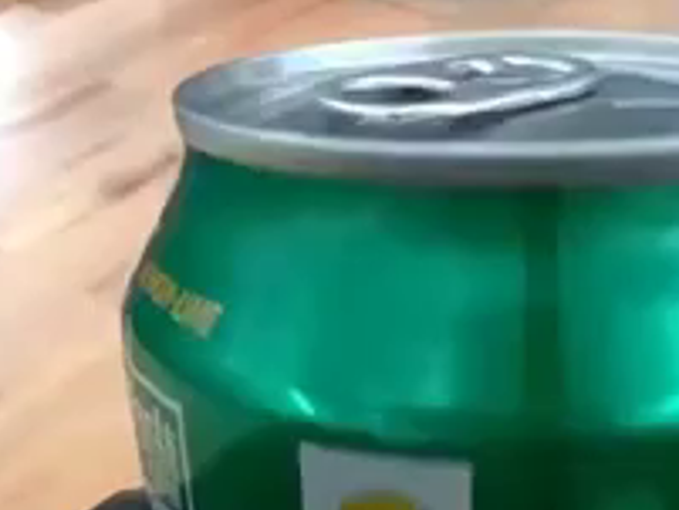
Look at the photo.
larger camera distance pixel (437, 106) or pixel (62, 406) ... pixel (62, 406)
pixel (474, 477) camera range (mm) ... 68
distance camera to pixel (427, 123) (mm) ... 75
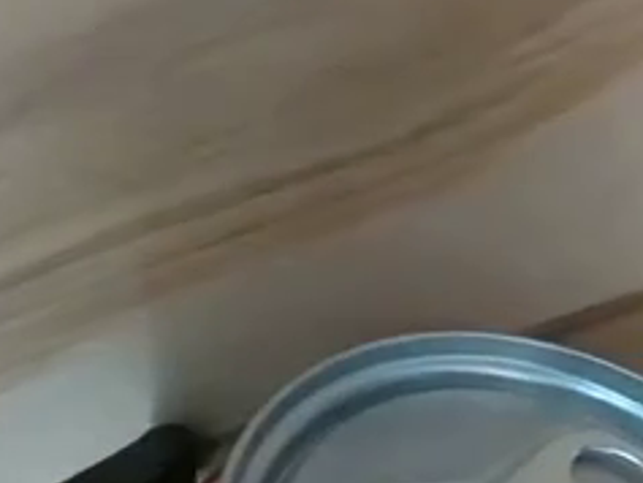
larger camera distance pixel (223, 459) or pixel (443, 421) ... pixel (223, 459)
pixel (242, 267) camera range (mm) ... 85
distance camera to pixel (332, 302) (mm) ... 87
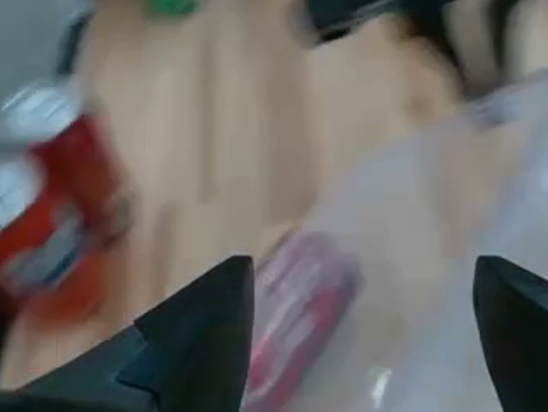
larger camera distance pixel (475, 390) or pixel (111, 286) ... pixel (111, 286)
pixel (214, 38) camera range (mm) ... 590
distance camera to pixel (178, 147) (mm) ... 498
